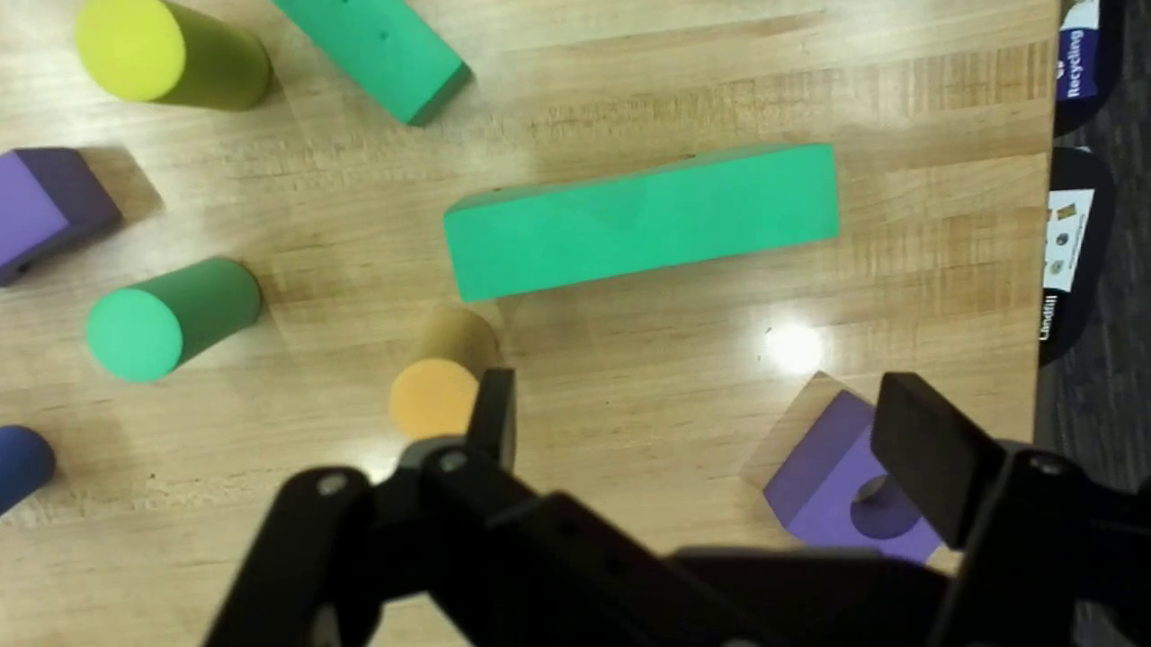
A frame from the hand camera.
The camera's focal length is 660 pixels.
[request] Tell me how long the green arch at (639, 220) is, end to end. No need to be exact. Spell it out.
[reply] six inches
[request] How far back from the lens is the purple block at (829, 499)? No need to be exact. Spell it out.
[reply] thirteen inches
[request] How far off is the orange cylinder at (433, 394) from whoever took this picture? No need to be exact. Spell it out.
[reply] ten inches
